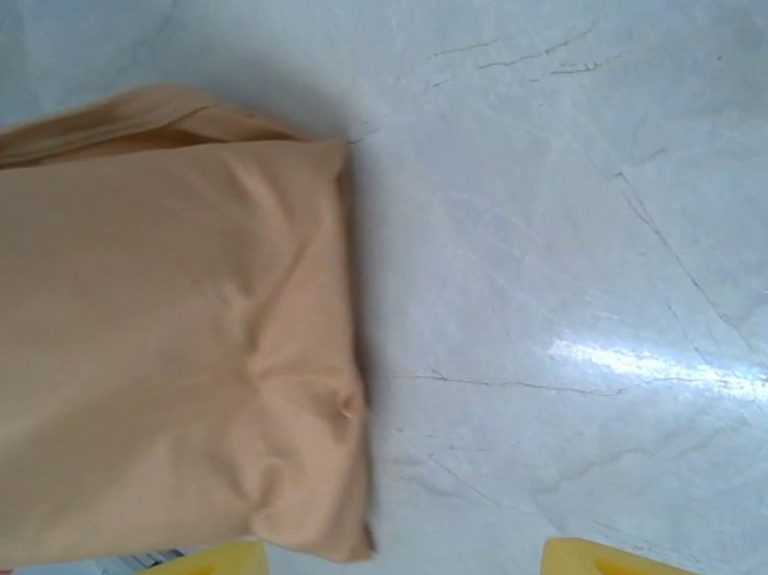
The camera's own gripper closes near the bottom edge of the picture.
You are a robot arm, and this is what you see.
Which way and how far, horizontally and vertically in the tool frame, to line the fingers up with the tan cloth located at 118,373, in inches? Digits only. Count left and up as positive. (+3.6, -1.2)
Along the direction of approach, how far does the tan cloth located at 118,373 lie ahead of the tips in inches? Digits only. 4.3
